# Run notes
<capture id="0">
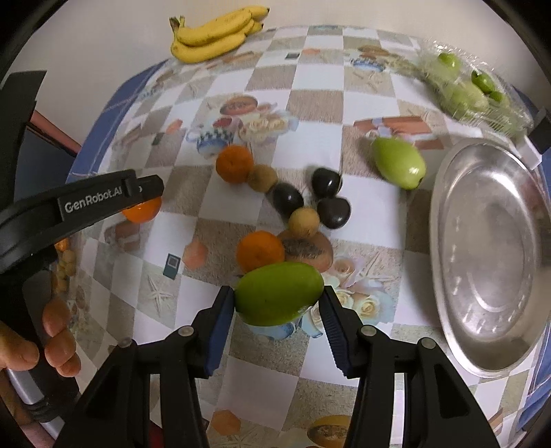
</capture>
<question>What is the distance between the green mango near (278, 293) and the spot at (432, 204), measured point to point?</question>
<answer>13.2 centimetres</answer>
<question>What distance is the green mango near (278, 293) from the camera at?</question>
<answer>10.5 centimetres</answer>
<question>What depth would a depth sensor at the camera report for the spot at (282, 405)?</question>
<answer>14.7 centimetres</answer>
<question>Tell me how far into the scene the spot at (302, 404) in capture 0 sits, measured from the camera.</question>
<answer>14.3 centimetres</answer>
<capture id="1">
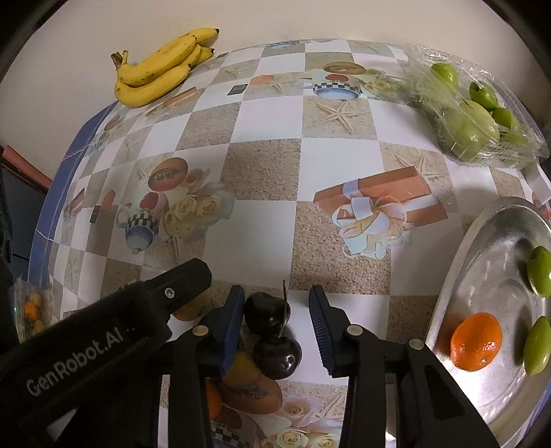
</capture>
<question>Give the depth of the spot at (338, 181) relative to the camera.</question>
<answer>14.7 centimetres</answer>
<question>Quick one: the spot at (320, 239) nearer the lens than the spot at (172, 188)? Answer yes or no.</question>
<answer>Yes</answer>
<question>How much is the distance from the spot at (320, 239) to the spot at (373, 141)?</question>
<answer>9.9 centimetres</answer>
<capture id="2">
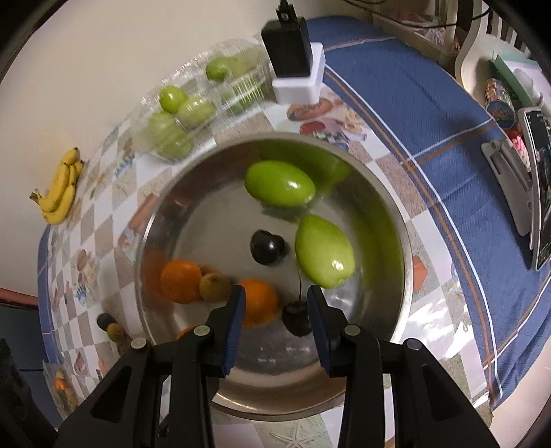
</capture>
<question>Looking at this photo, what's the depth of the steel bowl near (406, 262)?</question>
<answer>11.6 centimetres</answer>
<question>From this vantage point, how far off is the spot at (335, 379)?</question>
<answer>12.3 centimetres</answer>
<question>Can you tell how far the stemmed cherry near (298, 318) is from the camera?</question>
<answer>14.0 centimetres</answer>
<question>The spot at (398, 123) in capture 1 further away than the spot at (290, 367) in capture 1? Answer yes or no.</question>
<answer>Yes</answer>
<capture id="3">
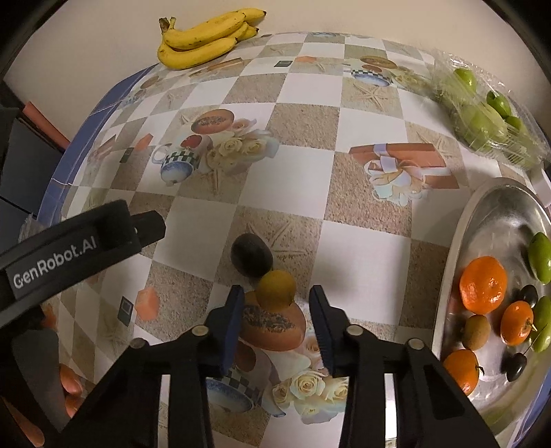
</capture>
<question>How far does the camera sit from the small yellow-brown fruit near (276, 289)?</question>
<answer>11.7 centimetres</answer>
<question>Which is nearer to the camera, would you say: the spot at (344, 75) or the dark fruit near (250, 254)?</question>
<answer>The dark fruit near (250, 254)</answer>
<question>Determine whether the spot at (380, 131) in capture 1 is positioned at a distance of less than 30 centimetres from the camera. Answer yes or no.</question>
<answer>Yes</answer>
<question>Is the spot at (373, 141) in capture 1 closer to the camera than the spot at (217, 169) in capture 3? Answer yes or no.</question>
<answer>Yes</answer>
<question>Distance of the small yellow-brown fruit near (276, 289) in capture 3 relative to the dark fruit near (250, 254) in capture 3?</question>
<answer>2.6 centimetres</answer>
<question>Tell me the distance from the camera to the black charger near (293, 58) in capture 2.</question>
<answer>15.3 centimetres</answer>
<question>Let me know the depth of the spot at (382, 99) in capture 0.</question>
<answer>18.9 centimetres</answer>
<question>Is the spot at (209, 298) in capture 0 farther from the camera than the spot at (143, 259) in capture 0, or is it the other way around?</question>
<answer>The spot at (143, 259) in capture 0</answer>
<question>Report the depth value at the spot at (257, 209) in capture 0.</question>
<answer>19.7 centimetres</answer>
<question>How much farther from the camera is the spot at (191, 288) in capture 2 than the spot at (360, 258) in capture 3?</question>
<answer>3.0 centimetres</answer>
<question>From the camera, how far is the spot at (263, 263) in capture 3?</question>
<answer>12.7 centimetres</answer>
